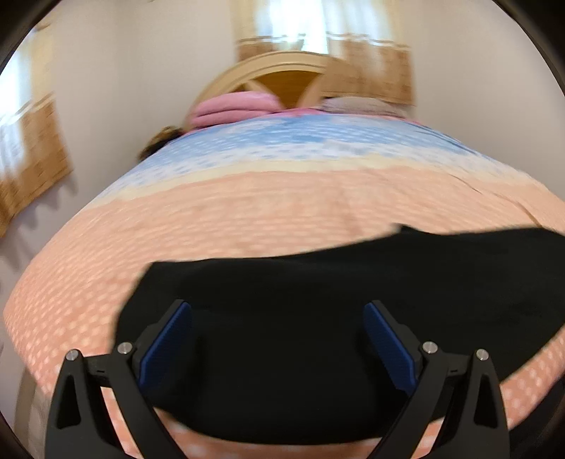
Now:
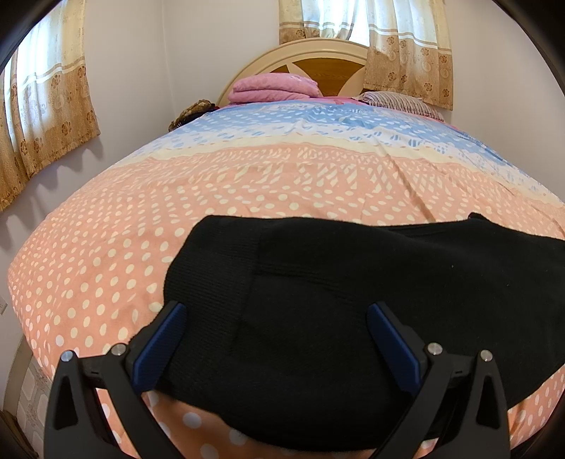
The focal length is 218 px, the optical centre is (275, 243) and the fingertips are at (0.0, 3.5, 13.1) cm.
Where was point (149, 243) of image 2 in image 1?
[117, 286]
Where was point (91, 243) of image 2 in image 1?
[73, 287]
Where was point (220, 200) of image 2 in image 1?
[171, 241]
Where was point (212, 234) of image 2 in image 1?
[160, 276]
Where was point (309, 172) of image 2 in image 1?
[250, 203]
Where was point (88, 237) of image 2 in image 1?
[70, 282]
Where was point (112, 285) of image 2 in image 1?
[92, 322]
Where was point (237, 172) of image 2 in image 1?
[188, 210]
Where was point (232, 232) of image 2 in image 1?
[179, 272]
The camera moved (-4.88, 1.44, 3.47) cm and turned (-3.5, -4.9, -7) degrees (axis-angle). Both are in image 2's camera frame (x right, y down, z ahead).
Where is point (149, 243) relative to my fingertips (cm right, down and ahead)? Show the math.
Match in image 1: (117, 286)
Lens distortion: too large to triangulate
Estimated depth ≈ 17.6 cm
Right of the camera ≈ -11.5 cm
Down from the camera ≈ 0.0 cm
From the fingertips = (right, down, depth) − fingertips = (-11.5, 0.0, 17.6) − (0.0, 3.5, 13.1) = (-11.5, -3.5, 4.5) cm
Would closing now pinch that exact spot? no
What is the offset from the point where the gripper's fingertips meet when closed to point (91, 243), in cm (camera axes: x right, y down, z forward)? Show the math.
Match in image 1: (73, 287)
Lens distortion: too large to triangulate
Estimated depth ≈ 18.8 cm
Right of the camera ≈ -21.5 cm
Down from the camera ≈ 0.0 cm
From the fingertips = (right, down, depth) − fingertips = (-21.5, 0.0, 18.8) − (0.0, 3.5, 13.1) = (-21.5, -3.5, 5.7) cm
Would closing now pinch that exact spot? no
